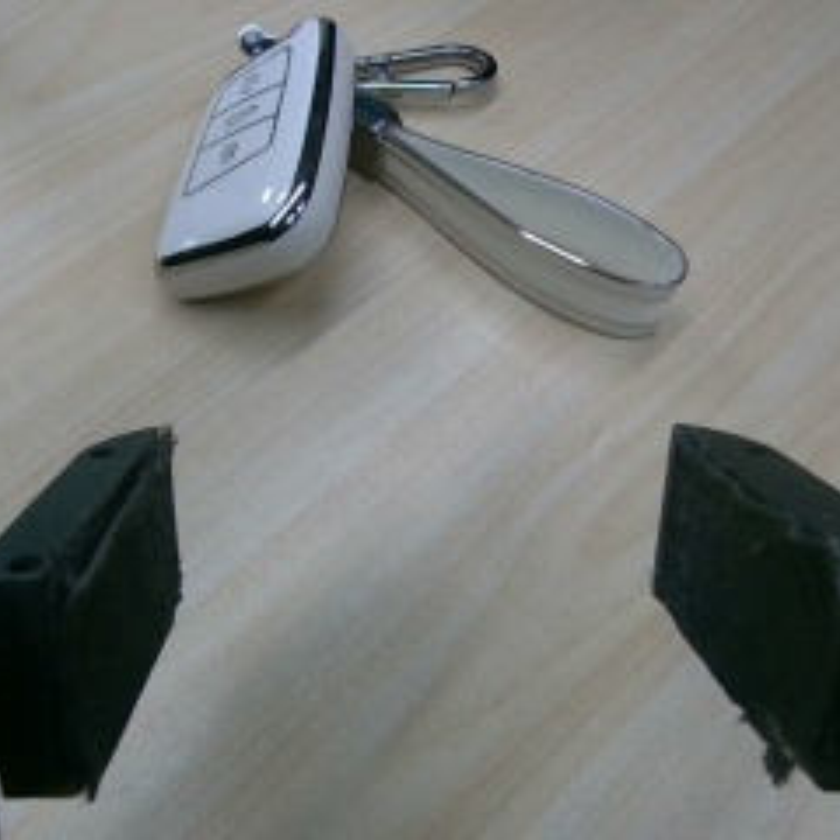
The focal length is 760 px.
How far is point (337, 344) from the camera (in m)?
0.16
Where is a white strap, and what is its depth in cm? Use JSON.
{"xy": [537, 225], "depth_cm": 15.9}
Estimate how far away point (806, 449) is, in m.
0.15
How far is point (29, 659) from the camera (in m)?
0.07
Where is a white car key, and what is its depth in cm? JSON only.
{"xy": [253, 159], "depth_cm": 15.4}
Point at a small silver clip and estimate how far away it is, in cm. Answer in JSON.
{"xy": [425, 64], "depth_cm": 20.7}
